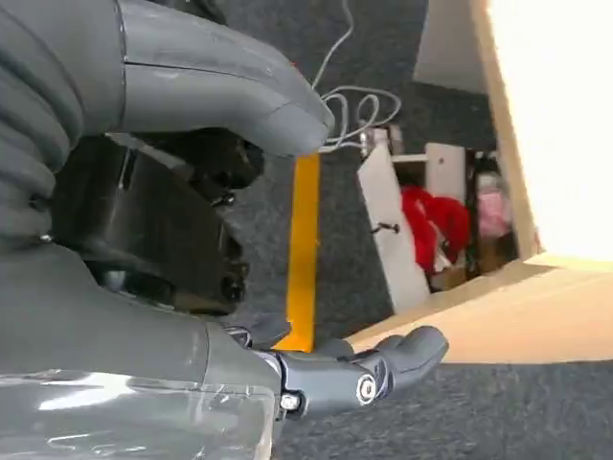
By my estimate, the spot at pixel <261, 274> is 922 millimetres from the camera.
The z-distance from the camera to the spot at pixel <290, 179> is 1008 millimetres.
Measured in 3D, the distance from the spot at pixel <261, 274> to the spot at pixel <443, 148> is 560 millimetres.
The distance of the spot at pixel <361, 155> from the spot at pixel <280, 181> is about 224 millimetres.
Straight-line distance, the spot at pixel <290, 179> to the spot at pixel <339, 270>: 249 millimetres.
The spot at pixel <443, 148> has a depth from the camera of 1042 millimetres.
